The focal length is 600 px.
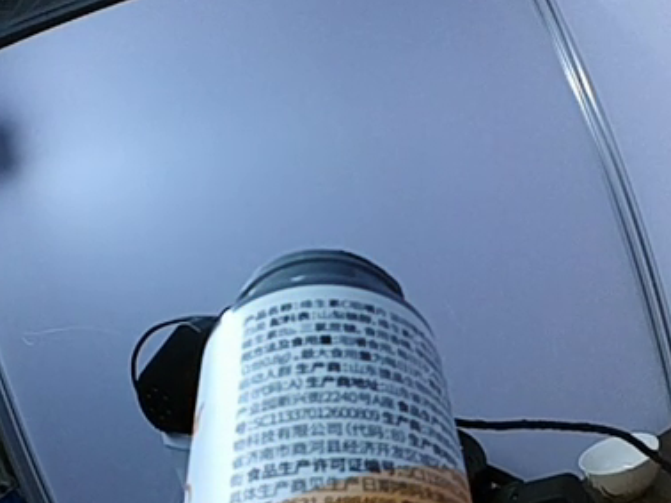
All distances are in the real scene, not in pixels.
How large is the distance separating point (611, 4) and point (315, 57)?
466 millimetres

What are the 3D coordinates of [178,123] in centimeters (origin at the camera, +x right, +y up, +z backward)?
(-22.4, 18.4, -83.1)

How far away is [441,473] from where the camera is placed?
8.6cm

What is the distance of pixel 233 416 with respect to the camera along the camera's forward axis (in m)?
0.092

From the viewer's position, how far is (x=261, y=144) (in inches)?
33.42

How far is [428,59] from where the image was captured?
903 mm

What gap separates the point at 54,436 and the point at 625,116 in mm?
995

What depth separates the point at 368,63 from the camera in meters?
0.886

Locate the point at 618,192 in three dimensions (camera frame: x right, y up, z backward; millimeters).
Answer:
(474, 101, -932)

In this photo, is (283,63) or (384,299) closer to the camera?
(384,299)

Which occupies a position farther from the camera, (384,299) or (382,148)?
(382,148)

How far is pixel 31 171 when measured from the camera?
79.0cm

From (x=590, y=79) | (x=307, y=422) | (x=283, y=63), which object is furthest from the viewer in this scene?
(x=590, y=79)

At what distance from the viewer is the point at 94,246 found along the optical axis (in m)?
0.798

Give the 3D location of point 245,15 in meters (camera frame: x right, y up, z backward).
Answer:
(-0.134, 0.359, -0.862)

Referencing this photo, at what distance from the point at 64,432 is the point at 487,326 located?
0.637m

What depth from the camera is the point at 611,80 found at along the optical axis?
878mm

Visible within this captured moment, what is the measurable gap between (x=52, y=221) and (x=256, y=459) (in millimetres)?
810

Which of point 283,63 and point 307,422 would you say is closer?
point 307,422

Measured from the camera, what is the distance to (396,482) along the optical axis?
8.0 cm

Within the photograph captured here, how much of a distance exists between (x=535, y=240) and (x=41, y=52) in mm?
813

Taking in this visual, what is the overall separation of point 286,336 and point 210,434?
2.1 cm

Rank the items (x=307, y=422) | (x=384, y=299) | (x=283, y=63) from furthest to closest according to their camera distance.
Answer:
(x=283, y=63) → (x=384, y=299) → (x=307, y=422)
